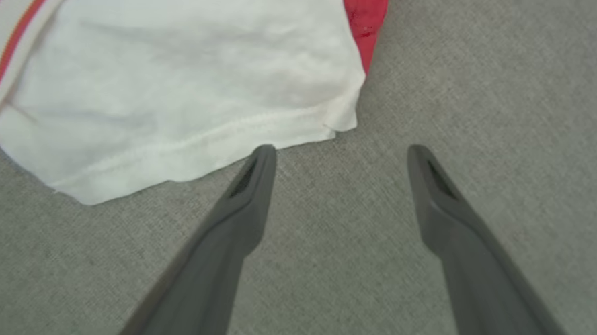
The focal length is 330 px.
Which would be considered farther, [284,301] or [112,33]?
[284,301]

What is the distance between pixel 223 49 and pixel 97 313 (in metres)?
0.132

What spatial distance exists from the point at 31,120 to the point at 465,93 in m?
0.186

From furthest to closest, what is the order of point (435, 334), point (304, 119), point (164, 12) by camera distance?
point (435, 334) → point (304, 119) → point (164, 12)

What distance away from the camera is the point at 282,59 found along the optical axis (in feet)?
0.402

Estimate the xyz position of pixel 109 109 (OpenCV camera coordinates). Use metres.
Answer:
(-0.072, -0.023, 0.131)

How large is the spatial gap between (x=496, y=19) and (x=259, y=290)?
0.595ft

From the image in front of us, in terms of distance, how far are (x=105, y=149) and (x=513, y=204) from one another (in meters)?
0.190

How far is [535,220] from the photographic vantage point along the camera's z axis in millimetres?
160

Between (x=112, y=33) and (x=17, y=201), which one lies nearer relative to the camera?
(x=112, y=33)

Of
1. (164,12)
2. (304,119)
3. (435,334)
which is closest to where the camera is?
(164,12)

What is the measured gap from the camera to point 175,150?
144mm

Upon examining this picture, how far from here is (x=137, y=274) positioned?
158mm

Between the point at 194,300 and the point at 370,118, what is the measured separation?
0.113 m

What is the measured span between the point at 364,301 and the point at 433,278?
36 millimetres

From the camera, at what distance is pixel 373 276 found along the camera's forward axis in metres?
0.158

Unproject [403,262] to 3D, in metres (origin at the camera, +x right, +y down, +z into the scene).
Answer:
(0.051, 0.046, 0.158)

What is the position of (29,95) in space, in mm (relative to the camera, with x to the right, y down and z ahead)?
(-98, -27, 126)

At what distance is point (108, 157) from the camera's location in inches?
5.54

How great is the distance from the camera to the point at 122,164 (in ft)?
0.468

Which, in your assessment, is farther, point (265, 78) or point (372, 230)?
point (372, 230)

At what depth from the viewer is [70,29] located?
0.396ft

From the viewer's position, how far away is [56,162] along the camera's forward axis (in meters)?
0.137
